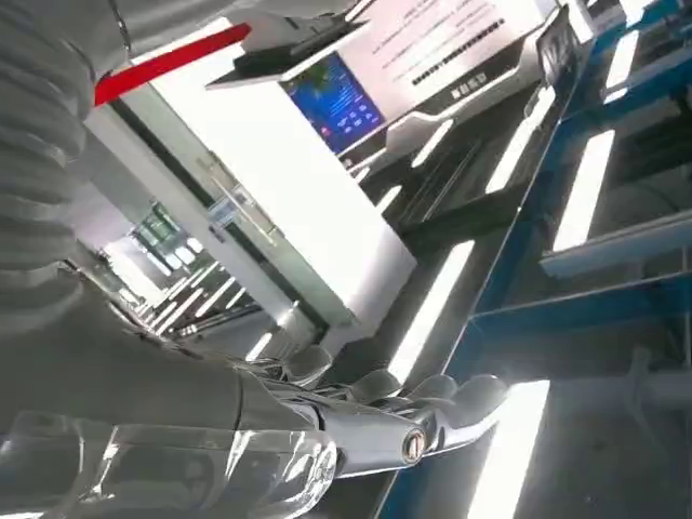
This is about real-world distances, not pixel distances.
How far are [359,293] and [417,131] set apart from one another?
18.846 ft

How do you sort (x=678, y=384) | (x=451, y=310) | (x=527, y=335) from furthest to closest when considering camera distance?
(x=451, y=310)
(x=527, y=335)
(x=678, y=384)

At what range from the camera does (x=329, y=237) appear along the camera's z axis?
12.734 feet

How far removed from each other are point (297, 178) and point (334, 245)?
0.62m

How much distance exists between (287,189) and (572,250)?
7.134 ft

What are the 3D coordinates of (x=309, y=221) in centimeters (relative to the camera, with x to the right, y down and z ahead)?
(-27.8, -30.7, 378.9)

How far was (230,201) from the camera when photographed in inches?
139.79

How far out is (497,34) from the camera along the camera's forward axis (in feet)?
23.96

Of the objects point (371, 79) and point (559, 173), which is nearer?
point (559, 173)

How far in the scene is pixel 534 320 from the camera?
2357mm

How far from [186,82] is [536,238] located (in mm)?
2749

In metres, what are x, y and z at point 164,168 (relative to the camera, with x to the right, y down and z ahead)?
(-1.451, -0.740, 3.923)

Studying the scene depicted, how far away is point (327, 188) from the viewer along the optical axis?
403.4 centimetres

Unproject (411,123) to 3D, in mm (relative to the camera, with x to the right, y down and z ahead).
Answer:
(1256, -2570, 8778)

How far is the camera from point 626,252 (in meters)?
2.32

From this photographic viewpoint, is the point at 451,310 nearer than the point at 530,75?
Yes

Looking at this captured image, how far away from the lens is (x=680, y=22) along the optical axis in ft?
11.44

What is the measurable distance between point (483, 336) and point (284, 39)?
1.92m

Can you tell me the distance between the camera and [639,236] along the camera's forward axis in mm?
2234

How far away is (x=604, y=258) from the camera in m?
2.41

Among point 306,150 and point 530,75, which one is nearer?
point 306,150

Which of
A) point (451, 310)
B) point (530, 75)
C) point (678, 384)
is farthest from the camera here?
point (530, 75)

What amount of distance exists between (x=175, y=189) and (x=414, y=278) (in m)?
2.23
